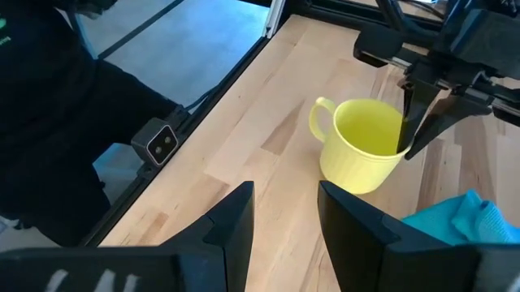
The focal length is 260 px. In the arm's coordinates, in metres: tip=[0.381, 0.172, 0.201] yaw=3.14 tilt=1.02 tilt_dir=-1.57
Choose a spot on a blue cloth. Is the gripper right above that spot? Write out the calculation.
Blue cloth: at (465, 220)
Where the gripper would land: (276, 287)
Error right in the image ≈ 0.212 m
Error up in the image ≈ 0.061 m
Image right, in the arm's axes = (cos(yaw), sin(yaw)) = (cos(3.14), sin(3.14)) = (-1.000, 0.002)
Image up, in the arm's axes = (-sin(yaw), cos(yaw)) = (-0.002, -1.000)
Move = error right × image right + error up × image up = 0.212 × (-1.000, 0.002) + 0.061 × (-0.002, -1.000) = (-0.212, -0.061) m
Target = tip + move = (0.381, 0.172) + (-0.212, -0.061) = (0.169, 0.111) m
Distance to move = √((-0.212)² + (-0.061)²) = 0.221 m
Lined up (within 0.02 m)? 0.221 ≥ 0.02, so no
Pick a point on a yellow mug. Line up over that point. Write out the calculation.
Yellow mug: at (360, 157)
Where the gripper would land: (276, 287)
Error right in the image ≈ 0.085 m
Error up in the image ≈ 0.101 m
Image right, in the arm's axes = (cos(yaw), sin(yaw)) = (cos(3.14), sin(3.14)) = (-1.000, 0.002)
Image up, in the arm's axes = (-sin(yaw), cos(yaw)) = (-0.002, -1.000)
Move = error right × image right + error up × image up = 0.085 × (-1.000, 0.002) + 0.101 × (-0.002, -1.000) = (-0.085, -0.101) m
Target = tip + move = (0.381, 0.172) + (-0.085, -0.101) = (0.296, 0.071) m
Distance to move = √((-0.085)² + (-0.101)²) = 0.132 m
Lined up already (within 0.02 m)? 0.132 ≥ 0.02, so no
